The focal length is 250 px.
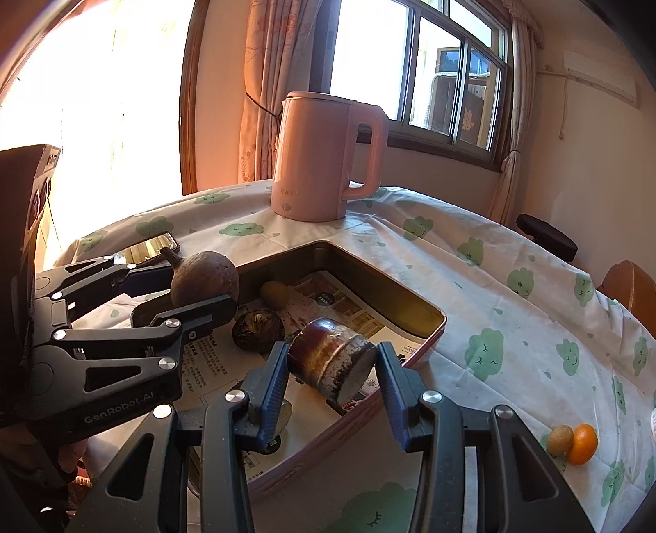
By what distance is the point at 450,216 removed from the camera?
370 mm

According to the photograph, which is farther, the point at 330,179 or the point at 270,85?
the point at 270,85

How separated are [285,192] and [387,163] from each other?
107.5cm

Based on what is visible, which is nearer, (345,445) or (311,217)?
(345,445)

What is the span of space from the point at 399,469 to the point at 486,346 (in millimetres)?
153

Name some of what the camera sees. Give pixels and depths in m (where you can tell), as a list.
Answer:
- tray (430, 315): 0.190 m
- small brown fruit (560, 440)
- small tan fruit (274, 292): 0.220 m
- dark round fruit (257, 329): 0.179 m

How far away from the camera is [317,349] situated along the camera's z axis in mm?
102

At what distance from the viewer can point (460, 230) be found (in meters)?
0.355

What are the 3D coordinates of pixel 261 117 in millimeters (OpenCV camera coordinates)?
(-258, -619, 772)

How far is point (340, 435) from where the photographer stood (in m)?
0.116

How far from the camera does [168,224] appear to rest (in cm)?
33.6

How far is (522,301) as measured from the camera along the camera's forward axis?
0.276 meters

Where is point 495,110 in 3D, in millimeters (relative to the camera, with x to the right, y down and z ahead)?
(1402, -1460, 1409)

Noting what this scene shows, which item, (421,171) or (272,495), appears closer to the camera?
(272,495)

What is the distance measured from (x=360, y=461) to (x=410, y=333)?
121 mm

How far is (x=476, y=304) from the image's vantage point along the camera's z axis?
26.1cm

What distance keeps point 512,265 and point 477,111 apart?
1.971 m

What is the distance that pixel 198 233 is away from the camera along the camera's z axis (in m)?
0.347
